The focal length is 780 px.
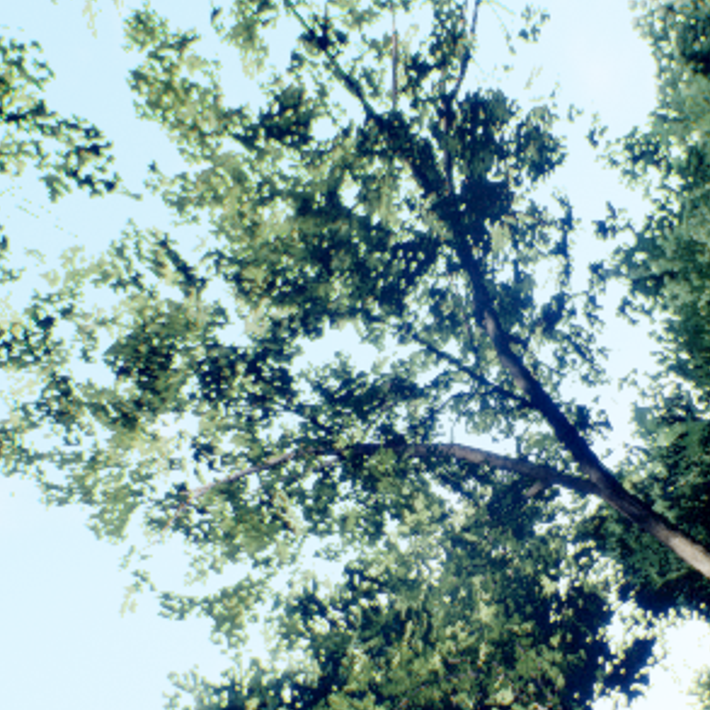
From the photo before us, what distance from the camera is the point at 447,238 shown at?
19.0 meters

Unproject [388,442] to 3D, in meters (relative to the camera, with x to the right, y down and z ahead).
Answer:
(0.99, 2.34, 20.18)

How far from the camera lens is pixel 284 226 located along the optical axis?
19.1 metres

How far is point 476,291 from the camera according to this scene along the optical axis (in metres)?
20.6

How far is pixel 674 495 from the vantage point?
5035cm

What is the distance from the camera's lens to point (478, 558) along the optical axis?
66.9 feet

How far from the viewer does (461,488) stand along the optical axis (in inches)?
761

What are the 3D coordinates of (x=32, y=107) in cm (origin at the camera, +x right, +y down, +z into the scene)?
(-523, -405, 1504)

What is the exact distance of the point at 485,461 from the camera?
18551 mm

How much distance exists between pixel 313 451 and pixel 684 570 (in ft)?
128

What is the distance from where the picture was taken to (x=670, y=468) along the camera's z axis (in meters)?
54.9

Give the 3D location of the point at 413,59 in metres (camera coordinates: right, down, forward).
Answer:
(1.63, -7.13, 20.10)

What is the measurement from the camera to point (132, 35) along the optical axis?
19.4m
